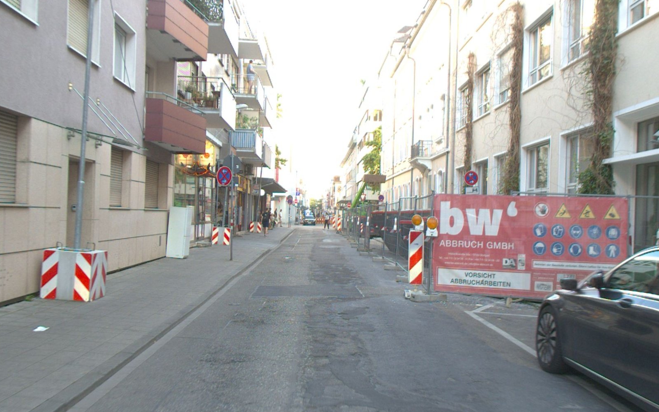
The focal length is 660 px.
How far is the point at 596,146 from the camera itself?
15978mm

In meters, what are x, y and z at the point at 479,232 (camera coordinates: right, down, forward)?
(2.80, 0.47, 12.34)

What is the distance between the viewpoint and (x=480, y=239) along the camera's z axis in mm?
12326

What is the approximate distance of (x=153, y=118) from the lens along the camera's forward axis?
17.1m

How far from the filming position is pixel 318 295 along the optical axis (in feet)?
43.4

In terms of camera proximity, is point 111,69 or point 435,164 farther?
point 435,164

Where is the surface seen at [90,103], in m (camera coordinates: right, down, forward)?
(-4.66, -1.91, 12.97)

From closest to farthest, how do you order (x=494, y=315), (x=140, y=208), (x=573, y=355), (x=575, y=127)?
(x=573, y=355) → (x=494, y=315) → (x=140, y=208) → (x=575, y=127)

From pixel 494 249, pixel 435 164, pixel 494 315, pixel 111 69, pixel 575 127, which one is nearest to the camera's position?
pixel 494 315

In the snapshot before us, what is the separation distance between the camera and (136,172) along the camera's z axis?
1643 centimetres

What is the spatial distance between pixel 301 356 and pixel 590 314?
10.1 feet

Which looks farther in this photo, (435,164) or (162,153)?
(435,164)

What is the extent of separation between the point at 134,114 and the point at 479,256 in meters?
8.93

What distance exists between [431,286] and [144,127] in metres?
8.59

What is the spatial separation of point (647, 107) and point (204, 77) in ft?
58.5

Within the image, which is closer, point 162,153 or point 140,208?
point 140,208

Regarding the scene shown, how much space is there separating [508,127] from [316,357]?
19.4 m

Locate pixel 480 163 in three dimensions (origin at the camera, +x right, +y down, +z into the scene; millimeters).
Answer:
(6632, -1794, 29232)

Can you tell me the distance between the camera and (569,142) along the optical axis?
1931 cm

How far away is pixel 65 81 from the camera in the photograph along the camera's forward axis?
1171 centimetres

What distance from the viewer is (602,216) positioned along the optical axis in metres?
11.7

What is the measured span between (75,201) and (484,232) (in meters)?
8.14

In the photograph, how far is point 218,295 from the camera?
13.3m
